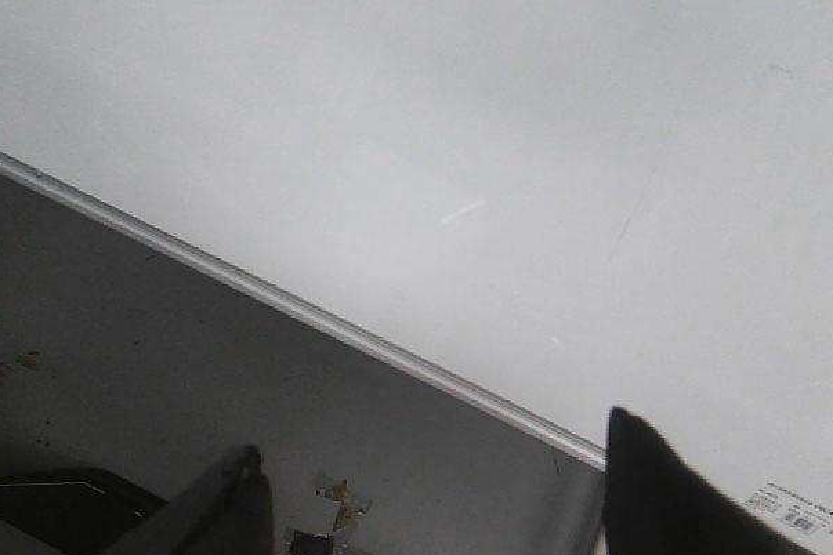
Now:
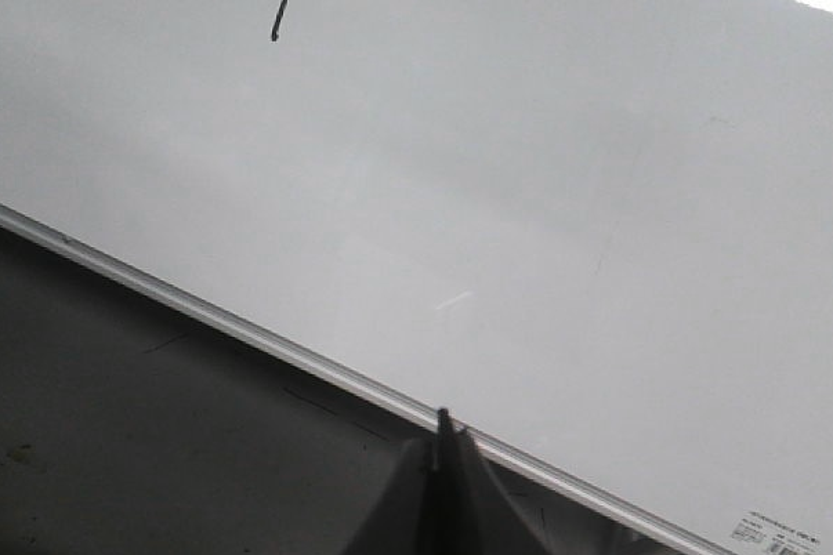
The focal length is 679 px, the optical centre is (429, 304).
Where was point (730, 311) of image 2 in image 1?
[769, 284]
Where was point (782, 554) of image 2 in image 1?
[797, 523]
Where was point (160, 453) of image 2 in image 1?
[168, 360]
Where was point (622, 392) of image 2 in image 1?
[640, 361]
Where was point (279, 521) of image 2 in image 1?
[288, 428]
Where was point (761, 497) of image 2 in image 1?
[782, 470]
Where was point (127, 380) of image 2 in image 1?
[131, 286]
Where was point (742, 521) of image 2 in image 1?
[758, 491]
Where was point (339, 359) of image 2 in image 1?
[336, 311]
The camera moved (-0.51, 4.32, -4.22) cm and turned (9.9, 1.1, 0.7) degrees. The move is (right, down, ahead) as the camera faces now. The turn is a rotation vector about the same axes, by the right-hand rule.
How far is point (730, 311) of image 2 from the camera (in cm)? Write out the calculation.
Same point in image 1: (769, 284)
Lens distortion: small
With the camera's turn undone = (769, 284) rotated by (-9.9, -1.1, -0.7) degrees = (756, 398)
Shift in y = 398 - 311 = 87 px
Pixels from centre = 398 - 304 = 94 px
Depth = (focal length · move down - pixels from centre · move ahead) / shift = (679 · 4.32 - 94 · (-4.22)) / 87 = (2933.28 - (-396.68)) / 87 = 3329.96 / 87 = 38.3 cm
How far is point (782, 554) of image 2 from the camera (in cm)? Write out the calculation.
Same point in image 1: (797, 523)
Lens distortion: small
With the camera's turn undone = (797, 523) rotated by (-9.9, -1.1, -0.7) degrees = (810, 653)
Shift in y = 653 - 554 = 99 px
Pixels from centre = 653 - 304 = 349 px
Depth = (focal length · move down - pixels from centre · move ahead) / shift = (679 · 4.32 - 349 · (-4.22)) / 99 = (2933.28 - (-1472.78)) / 99 = 4406.06 / 99 = 44.5 cm
